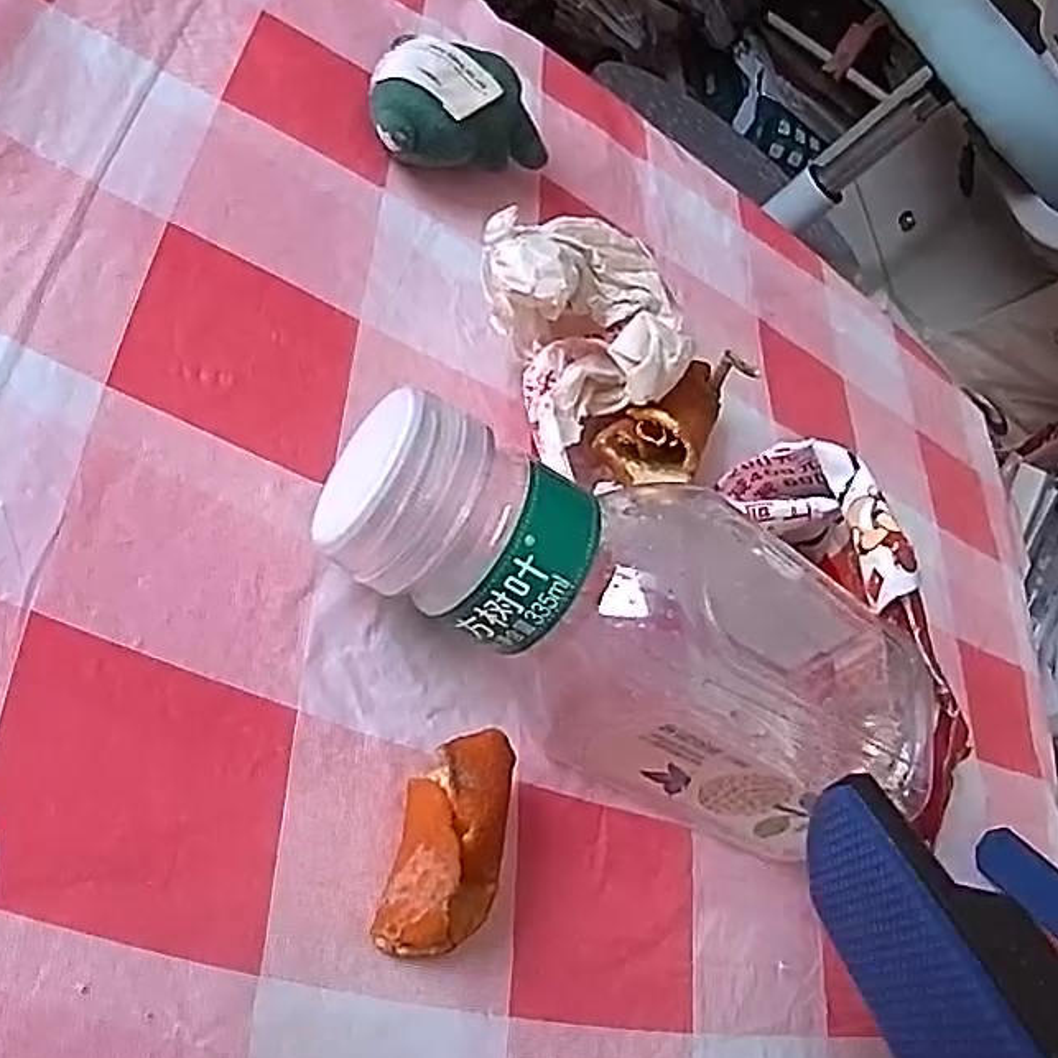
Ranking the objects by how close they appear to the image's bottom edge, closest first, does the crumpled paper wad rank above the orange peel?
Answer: No
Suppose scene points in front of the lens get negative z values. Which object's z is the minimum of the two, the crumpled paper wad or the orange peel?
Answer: The crumpled paper wad
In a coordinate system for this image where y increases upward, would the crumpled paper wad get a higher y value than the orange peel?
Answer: Yes
